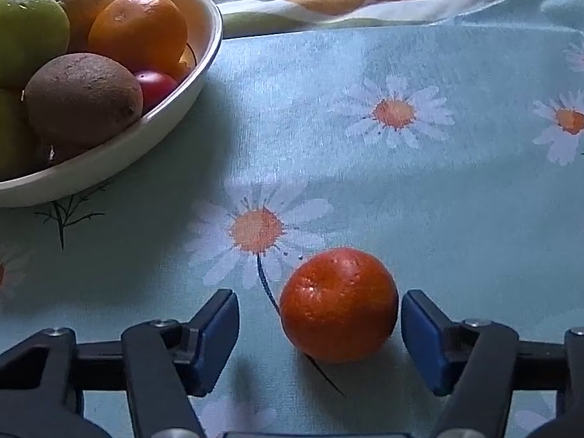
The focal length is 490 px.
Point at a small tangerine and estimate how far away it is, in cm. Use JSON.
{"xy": [339, 314], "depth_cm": 14.2}
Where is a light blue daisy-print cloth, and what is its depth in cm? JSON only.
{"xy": [442, 188], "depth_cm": 21.2}
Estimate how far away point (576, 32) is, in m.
0.30
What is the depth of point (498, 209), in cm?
20.2
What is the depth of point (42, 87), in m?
0.18
